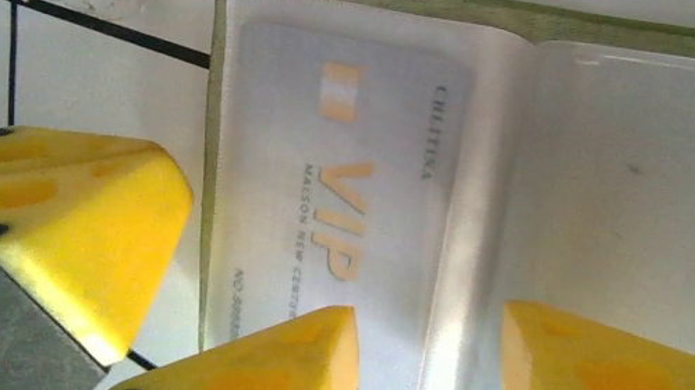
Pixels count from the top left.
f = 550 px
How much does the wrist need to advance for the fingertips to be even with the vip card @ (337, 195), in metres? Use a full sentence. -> The approach-axis offset between the TCP and the vip card @ (337, 195) is 0.028m.
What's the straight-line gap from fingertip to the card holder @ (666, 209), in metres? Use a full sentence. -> Measured from the fingertips, the card holder @ (666, 209) is 0.044m away.
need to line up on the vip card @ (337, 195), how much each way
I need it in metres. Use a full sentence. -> The gripper is lined up with the vip card @ (337, 195) once it moves 0.018m to the left and 0.010m up.
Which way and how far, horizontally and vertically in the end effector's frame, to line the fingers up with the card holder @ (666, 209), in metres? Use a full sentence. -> The in-plane displacement from the gripper axis to the card holder @ (666, 209) amounts to 0.038m to the right and 0.022m up.
